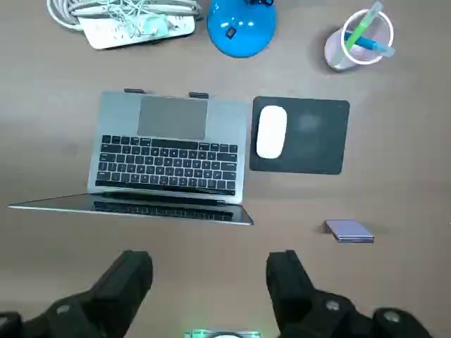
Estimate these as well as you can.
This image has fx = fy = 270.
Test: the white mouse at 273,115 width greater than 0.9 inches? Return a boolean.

true

